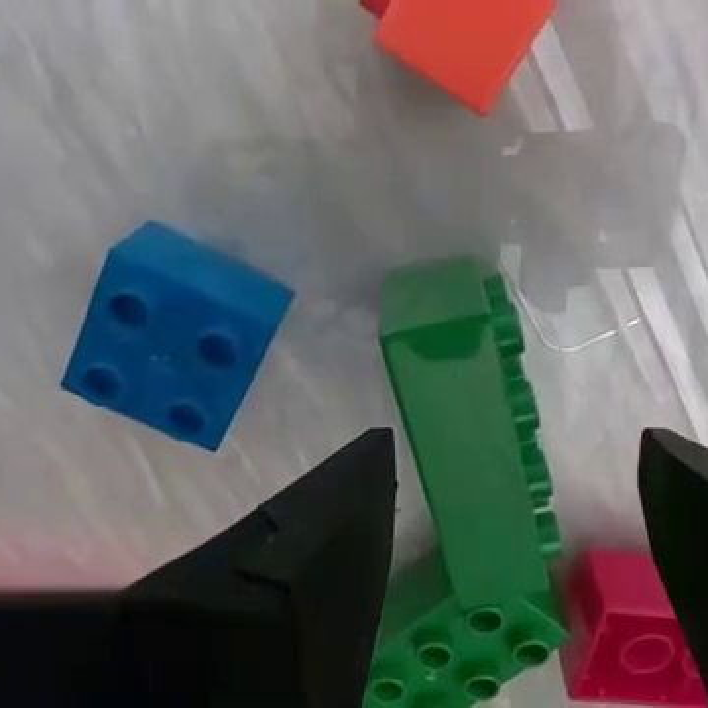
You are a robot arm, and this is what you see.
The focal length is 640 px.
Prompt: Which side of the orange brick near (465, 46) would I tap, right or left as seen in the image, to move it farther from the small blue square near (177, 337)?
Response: left

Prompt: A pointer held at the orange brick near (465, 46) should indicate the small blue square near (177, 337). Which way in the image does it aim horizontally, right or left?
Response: left

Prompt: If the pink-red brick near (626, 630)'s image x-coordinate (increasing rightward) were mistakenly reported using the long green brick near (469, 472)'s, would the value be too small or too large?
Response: too small

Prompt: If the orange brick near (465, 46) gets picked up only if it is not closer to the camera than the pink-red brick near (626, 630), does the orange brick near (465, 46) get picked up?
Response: no

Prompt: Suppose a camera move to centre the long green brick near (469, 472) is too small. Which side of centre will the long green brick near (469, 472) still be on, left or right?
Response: right

